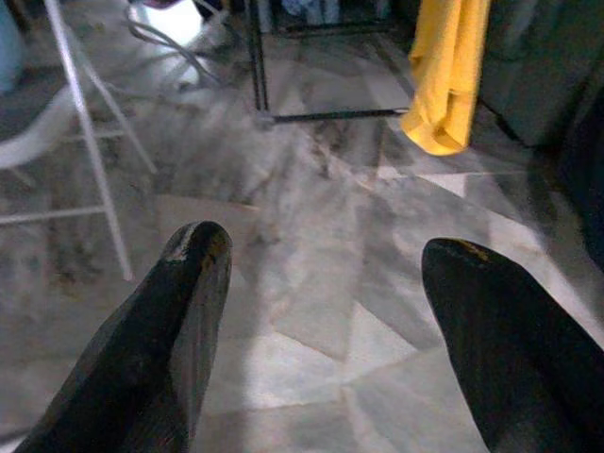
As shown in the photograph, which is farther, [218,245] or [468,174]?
[468,174]

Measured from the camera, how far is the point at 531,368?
60 millimetres

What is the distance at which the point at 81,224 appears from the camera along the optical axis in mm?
1013

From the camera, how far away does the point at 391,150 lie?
3.804 ft

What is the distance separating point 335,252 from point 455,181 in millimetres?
413

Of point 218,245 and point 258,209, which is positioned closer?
point 218,245

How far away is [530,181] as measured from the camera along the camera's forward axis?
1039 mm

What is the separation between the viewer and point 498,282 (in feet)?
0.24

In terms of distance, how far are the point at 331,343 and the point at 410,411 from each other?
7.48 inches

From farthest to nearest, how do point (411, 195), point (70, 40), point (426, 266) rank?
point (411, 195) → point (70, 40) → point (426, 266)

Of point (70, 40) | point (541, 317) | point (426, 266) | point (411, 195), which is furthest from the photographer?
point (411, 195)

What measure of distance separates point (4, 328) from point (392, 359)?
842 millimetres

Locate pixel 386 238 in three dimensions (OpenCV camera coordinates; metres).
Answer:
(0.200, 0.030, 0.940)

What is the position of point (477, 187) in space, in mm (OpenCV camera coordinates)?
(467, -106, 1036)

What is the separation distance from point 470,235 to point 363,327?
36.2cm

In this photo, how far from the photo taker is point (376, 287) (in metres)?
0.86

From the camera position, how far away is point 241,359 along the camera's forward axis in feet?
2.53

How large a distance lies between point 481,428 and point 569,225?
1059mm

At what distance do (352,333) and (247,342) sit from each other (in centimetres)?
21.8

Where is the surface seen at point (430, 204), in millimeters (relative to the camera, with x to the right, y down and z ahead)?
(331, -58, 1006)

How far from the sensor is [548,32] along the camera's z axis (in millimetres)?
903

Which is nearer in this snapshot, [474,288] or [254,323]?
[474,288]

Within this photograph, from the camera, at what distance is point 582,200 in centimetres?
90.8
